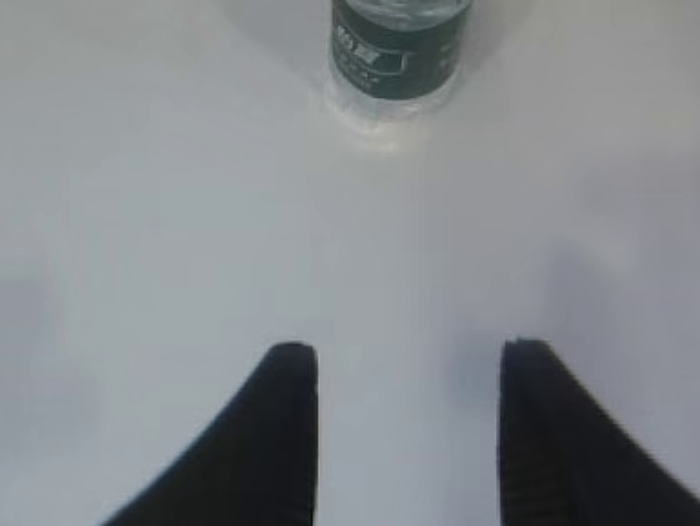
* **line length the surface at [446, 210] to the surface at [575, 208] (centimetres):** 6
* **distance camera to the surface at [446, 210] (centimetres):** 39
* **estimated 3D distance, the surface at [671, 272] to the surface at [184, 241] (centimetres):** 21
